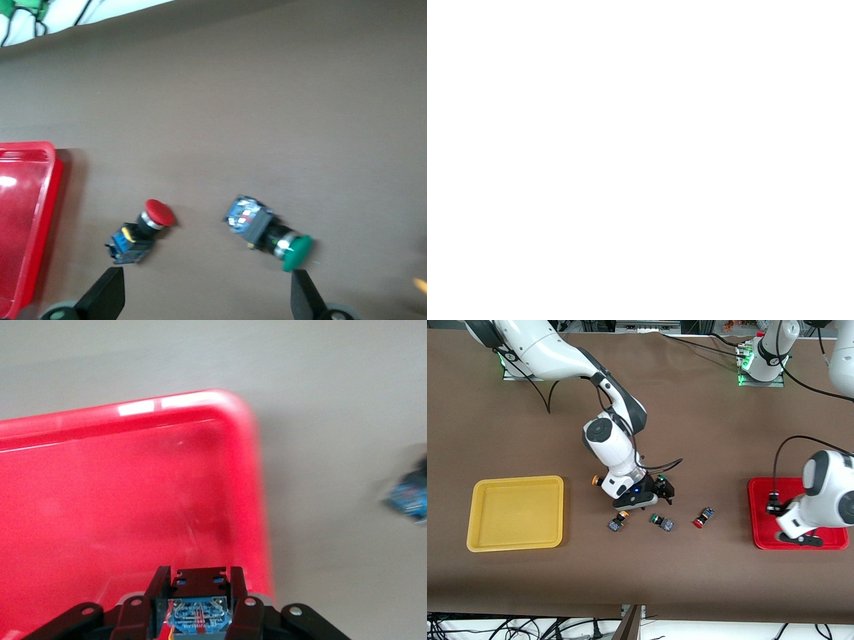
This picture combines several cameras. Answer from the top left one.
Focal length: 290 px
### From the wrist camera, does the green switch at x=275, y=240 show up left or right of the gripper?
Easy: right.

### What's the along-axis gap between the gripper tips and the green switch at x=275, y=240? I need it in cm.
8.6 centimeters in the pointing direction.

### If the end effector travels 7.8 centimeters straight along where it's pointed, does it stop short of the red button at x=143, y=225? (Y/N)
Y

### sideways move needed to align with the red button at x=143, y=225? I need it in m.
Estimate: 0.083 meters left.

